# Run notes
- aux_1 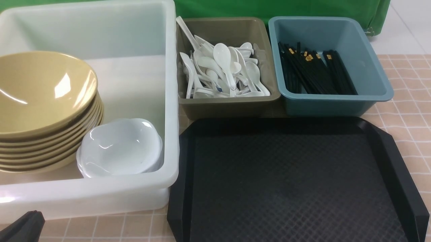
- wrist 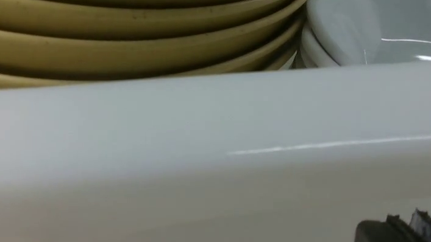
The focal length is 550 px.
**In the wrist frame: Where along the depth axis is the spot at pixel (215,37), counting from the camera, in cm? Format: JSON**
{"answer_cm": 20.9}

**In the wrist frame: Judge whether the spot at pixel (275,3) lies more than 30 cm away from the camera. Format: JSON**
{"answer": false}

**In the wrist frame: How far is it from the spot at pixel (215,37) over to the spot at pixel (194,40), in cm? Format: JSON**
{"answer_cm": 0.9}

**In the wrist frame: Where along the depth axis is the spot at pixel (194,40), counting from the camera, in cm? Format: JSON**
{"answer_cm": 20.5}

